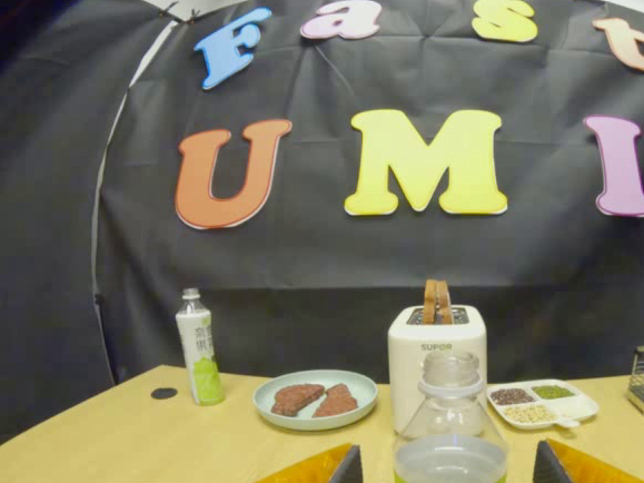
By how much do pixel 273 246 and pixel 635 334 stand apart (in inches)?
33.19

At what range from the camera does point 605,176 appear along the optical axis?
0.611 meters

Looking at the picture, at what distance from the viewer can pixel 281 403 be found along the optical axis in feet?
1.658

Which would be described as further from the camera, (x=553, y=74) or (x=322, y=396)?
(x=553, y=74)

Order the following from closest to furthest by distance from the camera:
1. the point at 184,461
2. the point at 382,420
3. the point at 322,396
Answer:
the point at 184,461, the point at 382,420, the point at 322,396

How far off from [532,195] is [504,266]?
7.57 inches

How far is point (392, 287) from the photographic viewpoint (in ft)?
2.312

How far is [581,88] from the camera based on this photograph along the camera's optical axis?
667mm

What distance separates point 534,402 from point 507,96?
777 millimetres

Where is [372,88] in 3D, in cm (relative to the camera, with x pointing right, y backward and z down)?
(8.5, -82.0, -44.1)

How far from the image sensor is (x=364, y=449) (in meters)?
0.366

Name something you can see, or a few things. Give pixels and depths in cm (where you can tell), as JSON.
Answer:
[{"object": "divided dish", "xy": [542, 403], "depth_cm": 39.3}, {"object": "plate", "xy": [317, 400], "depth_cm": 52.9}, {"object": "white toaster", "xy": [436, 361]}, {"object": "wooden table", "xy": [99, 457]}]

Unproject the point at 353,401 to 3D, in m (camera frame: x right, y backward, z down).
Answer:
(0.034, -0.494, 0.273)

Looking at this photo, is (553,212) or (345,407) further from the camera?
(553,212)

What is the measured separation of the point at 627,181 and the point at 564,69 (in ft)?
1.317

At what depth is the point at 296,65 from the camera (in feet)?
2.903

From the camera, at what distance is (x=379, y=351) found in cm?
68.9

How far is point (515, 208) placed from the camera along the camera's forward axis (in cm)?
66.5
